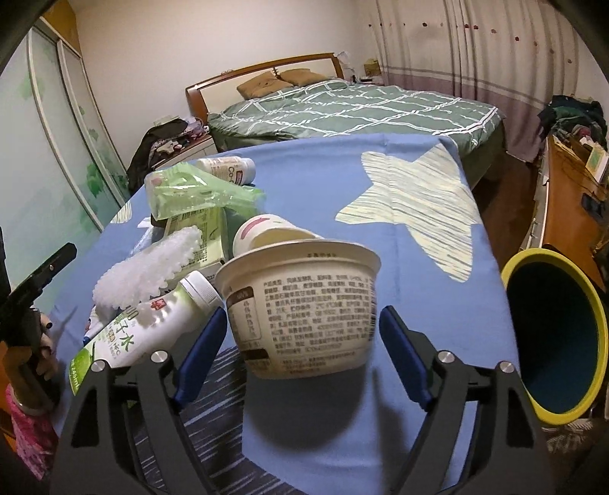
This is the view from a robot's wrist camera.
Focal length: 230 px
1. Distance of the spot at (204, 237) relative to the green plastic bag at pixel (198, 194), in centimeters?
It's about 4.1 cm.
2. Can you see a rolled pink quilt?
No.
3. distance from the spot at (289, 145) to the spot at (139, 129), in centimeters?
Best guess: 223.4 cm.
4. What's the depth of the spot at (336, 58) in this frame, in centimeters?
The spot at (336, 58) sits about 226.6 cm away.
